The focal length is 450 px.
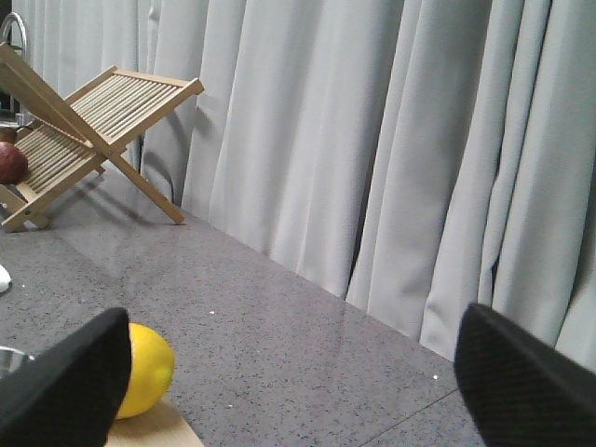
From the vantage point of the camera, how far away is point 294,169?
765 mm

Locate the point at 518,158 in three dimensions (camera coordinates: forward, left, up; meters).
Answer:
(0.466, -0.220, 0.055)

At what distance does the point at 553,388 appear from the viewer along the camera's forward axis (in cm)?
7.5

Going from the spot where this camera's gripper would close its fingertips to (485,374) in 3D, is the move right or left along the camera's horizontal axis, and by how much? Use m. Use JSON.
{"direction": "right", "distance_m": 0.036}

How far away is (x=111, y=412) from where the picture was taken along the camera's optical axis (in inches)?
3.53

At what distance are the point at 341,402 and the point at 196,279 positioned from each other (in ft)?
0.964

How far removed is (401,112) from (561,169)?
7.40 inches

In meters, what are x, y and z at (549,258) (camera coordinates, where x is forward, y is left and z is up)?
(0.462, -0.250, -0.045)

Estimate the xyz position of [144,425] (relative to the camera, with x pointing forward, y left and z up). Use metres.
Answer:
(0.330, 0.112, -0.152)

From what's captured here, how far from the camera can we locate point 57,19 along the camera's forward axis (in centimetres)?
138.8

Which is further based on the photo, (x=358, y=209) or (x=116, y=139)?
(x=116, y=139)

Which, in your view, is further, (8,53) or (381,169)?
(8,53)

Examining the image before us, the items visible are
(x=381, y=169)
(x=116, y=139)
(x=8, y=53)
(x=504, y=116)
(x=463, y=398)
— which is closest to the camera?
(x=463, y=398)

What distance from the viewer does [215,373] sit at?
438mm

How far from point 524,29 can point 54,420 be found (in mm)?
511

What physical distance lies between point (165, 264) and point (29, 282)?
0.573 ft

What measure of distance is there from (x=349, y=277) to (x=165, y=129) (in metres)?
0.574

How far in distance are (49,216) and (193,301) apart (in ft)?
1.297

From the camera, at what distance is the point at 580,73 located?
0.427 meters

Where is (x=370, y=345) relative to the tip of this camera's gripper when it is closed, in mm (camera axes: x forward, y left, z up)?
(426, -81, -126)

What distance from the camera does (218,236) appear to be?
33.37 inches

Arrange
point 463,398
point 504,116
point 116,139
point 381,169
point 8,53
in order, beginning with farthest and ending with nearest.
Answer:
point 116,139
point 8,53
point 381,169
point 504,116
point 463,398

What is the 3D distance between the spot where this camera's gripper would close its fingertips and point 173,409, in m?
0.282

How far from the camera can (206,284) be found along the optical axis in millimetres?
632

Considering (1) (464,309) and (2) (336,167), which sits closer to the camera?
(1) (464,309)

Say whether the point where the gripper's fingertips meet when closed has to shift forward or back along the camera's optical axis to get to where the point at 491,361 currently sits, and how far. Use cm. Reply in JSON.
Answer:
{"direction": "back", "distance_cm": 2.7}

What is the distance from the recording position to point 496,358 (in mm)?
89
